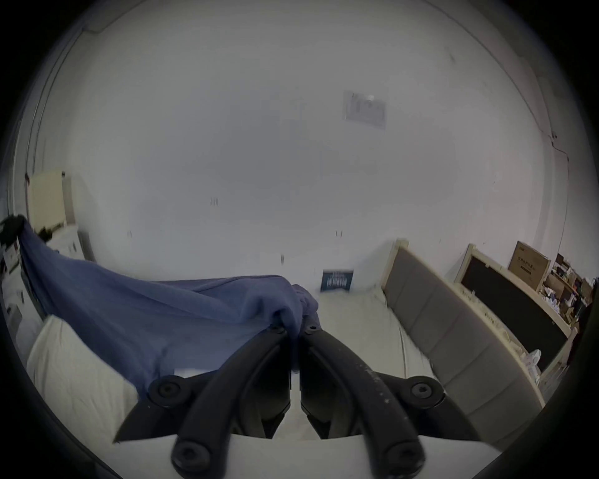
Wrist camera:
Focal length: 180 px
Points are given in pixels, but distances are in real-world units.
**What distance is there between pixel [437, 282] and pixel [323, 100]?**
873 millimetres

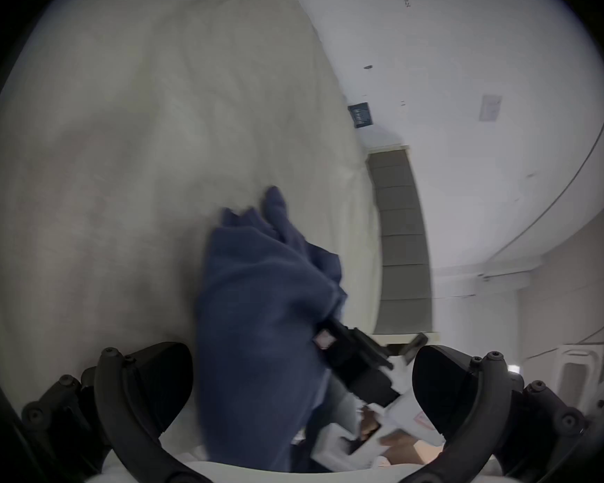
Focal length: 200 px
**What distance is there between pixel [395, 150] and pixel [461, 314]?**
3959 millimetres

